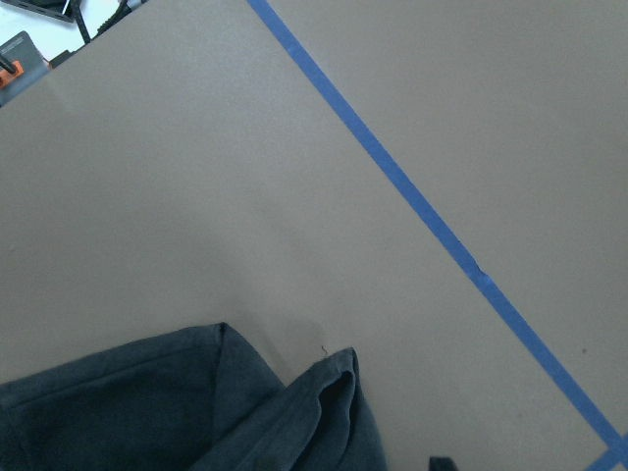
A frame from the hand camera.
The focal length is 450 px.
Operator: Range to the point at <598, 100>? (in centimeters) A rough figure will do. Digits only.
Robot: 29
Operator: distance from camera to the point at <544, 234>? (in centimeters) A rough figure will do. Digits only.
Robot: 28
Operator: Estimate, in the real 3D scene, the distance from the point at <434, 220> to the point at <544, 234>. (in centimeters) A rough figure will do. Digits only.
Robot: 7
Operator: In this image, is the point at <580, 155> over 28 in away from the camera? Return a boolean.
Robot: false
